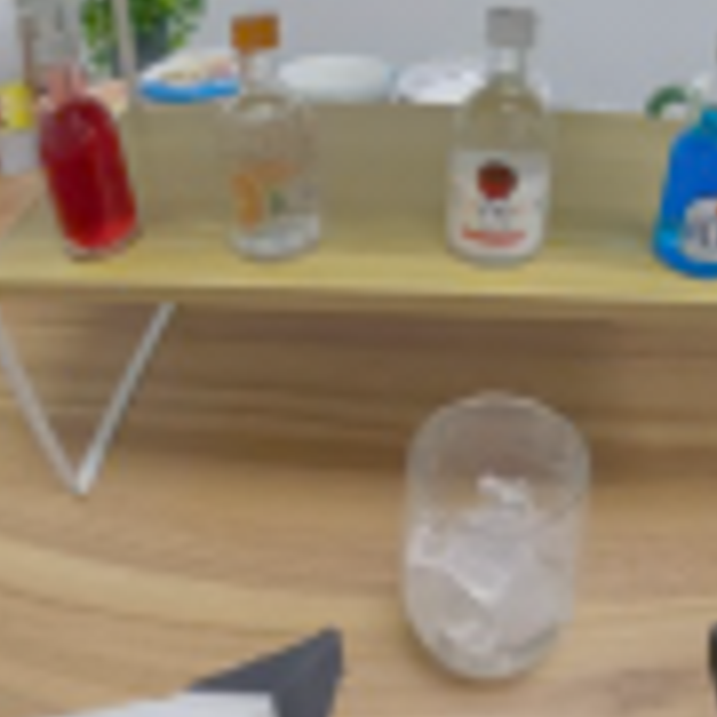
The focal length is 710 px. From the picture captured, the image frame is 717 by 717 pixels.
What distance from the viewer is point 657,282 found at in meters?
0.256

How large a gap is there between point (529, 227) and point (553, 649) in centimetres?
19.9

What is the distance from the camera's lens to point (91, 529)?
381mm

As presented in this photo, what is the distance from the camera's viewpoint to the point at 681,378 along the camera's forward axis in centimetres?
43.5

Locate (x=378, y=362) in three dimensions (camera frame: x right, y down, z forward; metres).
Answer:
(0.013, 0.003, 0.473)

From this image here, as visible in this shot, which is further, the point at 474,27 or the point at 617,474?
the point at 474,27

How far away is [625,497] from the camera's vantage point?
0.368 metres

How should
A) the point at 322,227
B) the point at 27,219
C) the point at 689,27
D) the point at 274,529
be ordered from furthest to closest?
the point at 689,27 > the point at 274,529 > the point at 27,219 > the point at 322,227

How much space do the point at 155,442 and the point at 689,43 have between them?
6.541 feet

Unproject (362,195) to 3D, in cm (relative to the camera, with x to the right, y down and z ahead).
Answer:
(0.0, -7.6, 32.2)

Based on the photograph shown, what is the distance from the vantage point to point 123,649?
1.062ft

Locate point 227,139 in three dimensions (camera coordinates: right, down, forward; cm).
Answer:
(-5.3, -8.1, 25.4)

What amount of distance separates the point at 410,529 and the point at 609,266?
131mm

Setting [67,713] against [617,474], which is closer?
[67,713]

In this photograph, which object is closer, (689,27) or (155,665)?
(155,665)

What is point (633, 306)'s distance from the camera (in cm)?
25.1

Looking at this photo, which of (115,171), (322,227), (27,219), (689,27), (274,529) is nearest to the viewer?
(115,171)

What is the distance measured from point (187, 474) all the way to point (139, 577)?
0.247 ft

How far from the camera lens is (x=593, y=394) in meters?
0.432

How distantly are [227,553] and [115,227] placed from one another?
7.11 inches

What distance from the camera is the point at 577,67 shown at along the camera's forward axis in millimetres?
1893

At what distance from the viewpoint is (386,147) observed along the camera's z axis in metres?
0.362

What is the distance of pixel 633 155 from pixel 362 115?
16.1 centimetres
